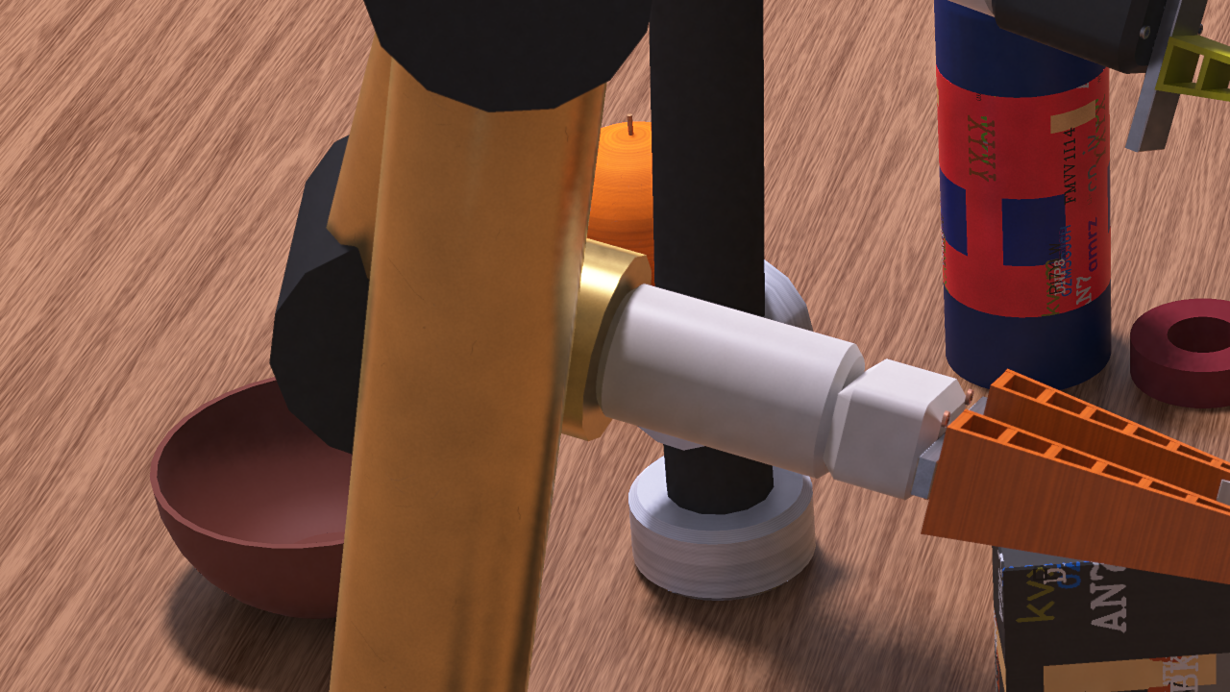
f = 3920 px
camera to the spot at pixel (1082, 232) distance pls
1.74 m.
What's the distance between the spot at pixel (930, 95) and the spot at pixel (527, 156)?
0.98 m.
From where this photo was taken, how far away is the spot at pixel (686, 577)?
1.64 m.
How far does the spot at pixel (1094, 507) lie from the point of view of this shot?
1.14 m.
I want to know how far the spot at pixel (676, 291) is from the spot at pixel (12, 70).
0.66 m.
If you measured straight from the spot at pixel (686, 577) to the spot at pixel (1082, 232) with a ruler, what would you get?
0.25 m.
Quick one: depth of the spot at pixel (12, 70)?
2.14 m.
